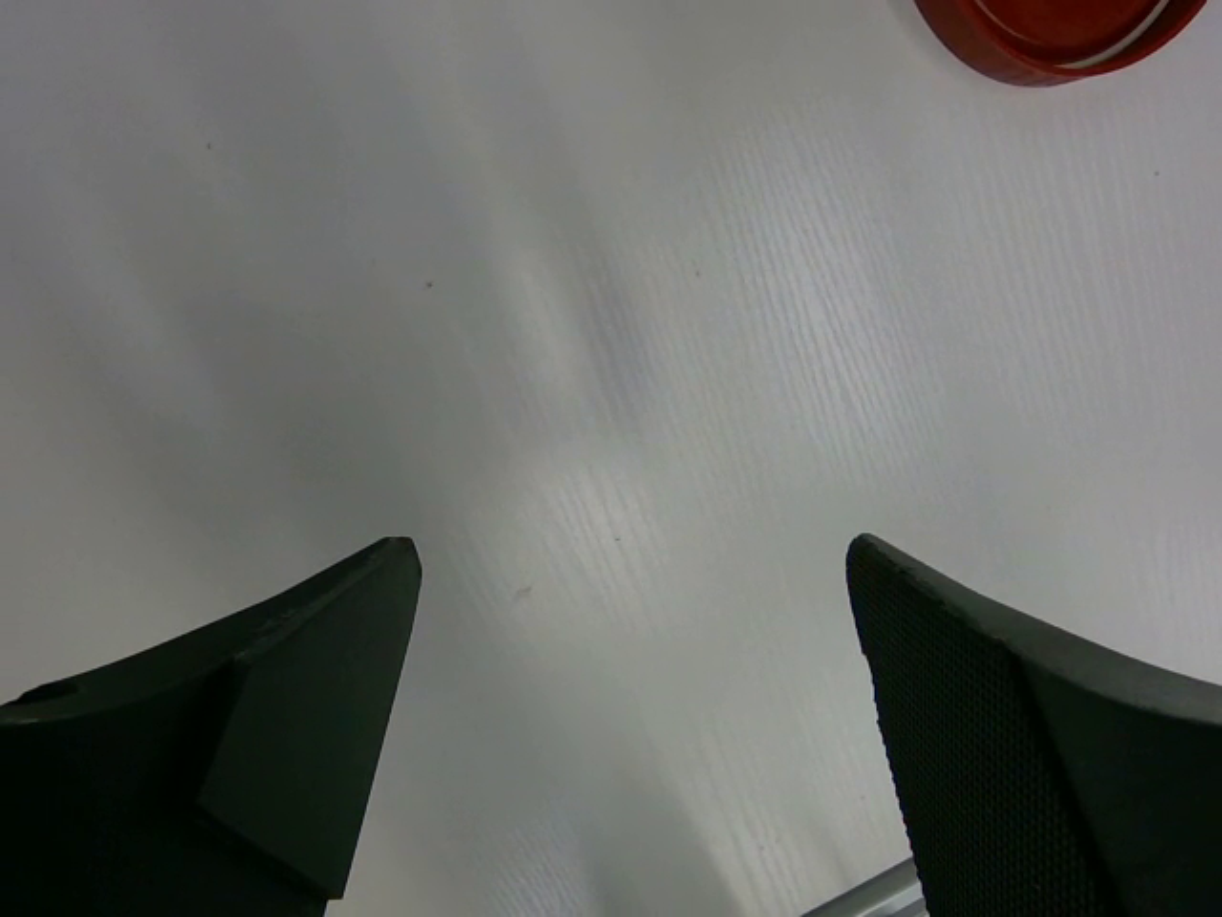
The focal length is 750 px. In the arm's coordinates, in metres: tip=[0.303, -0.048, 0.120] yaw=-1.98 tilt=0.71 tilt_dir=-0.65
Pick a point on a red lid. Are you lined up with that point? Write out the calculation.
Red lid: at (1028, 42)
Going straight down, the gripper lands at: (567, 459)
Offset right in the image ≈ 0.155 m
Offset up in the image ≈ 0.136 m
Image right, in the arm's axes = (cos(yaw), sin(yaw)) = (cos(-1.98), sin(-1.98)) = (-0.398, -0.917)
Image up, in the arm's axes = (-sin(yaw), cos(yaw)) = (0.917, -0.398)
Move = offset right · image right + offset up · image up = 0.155 · (-0.398, -0.917) + 0.136 · (0.917, -0.398) = (0.063, -0.196) m
New position = tip + move = (0.303, -0.048) + (0.063, -0.196) = (0.366, -0.244) m
Length of the move = √(0.063² + (-0.196)²) = 0.206 m
Lined up (within 0.02 m)? 0.206 ≥ 0.02, so no
